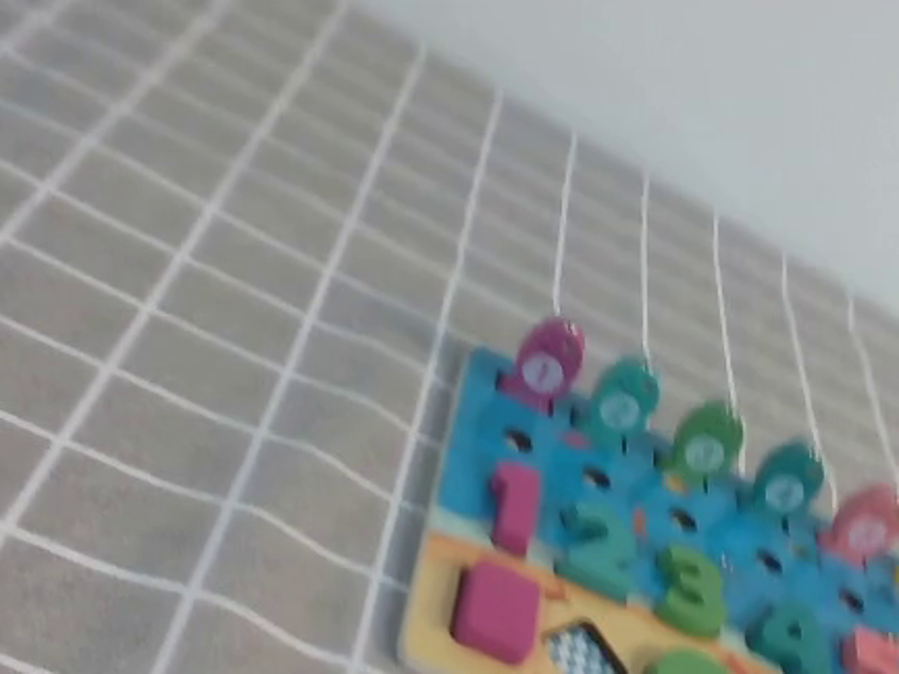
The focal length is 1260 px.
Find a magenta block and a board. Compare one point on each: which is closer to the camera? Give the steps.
Magenta block: pixel (496, 618), depth ≈ 36.4 cm
Board: pixel (639, 598), depth ≈ 41.9 cm
Depths: 36.4 < 41.9
Answer: magenta block
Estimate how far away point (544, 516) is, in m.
0.425
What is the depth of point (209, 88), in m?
0.536
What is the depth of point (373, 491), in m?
0.397
